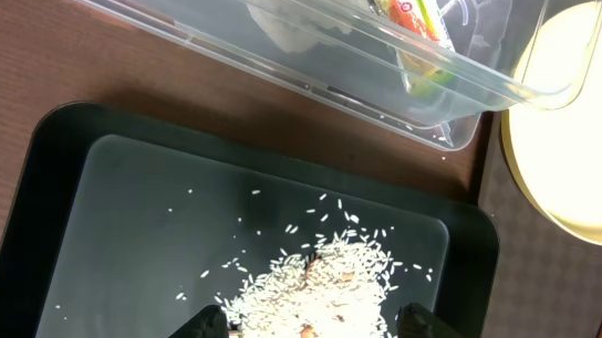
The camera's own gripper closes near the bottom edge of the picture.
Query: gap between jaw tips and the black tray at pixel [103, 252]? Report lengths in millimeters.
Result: About 173 millimeters.
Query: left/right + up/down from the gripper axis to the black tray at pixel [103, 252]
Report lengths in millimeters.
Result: Left 124 millimeters; down 54 millimeters.
